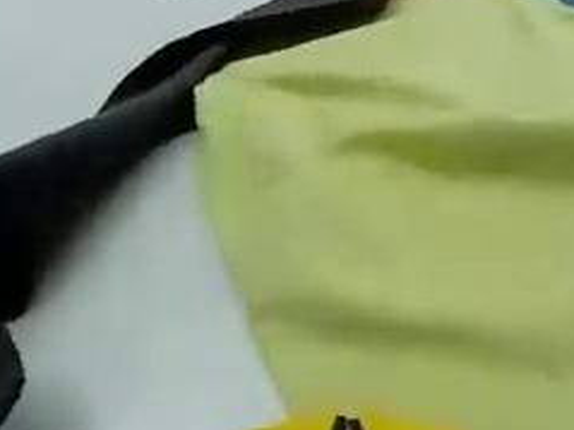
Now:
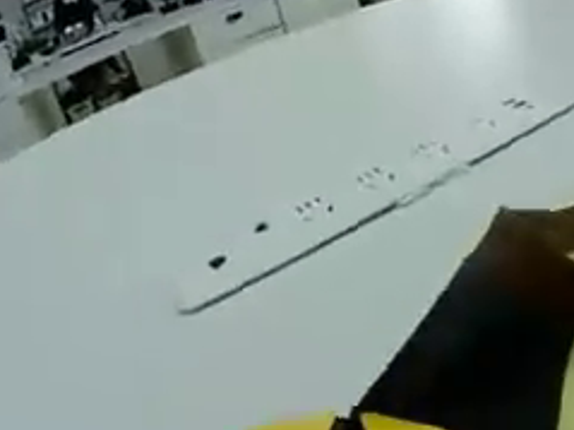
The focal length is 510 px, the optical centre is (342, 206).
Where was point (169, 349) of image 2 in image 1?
[146, 9]
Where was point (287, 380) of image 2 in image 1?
[199, 15]
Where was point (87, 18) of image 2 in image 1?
out of view
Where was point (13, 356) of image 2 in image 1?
[53, 20]
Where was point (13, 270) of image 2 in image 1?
out of view
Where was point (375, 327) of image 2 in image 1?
[247, 2]
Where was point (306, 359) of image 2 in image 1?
[211, 10]
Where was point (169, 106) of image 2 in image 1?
out of view
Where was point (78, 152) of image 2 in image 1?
out of view
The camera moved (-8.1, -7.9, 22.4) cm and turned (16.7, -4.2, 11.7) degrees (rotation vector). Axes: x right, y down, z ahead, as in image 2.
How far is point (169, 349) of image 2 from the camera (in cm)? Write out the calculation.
Match in image 1: (146, 9)
Lens distortion: too large to triangulate
Depth: about 21.4 cm
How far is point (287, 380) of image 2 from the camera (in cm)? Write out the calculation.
Match in image 1: (199, 15)
Lens distortion: too large to triangulate
Depth: about 18.2 cm
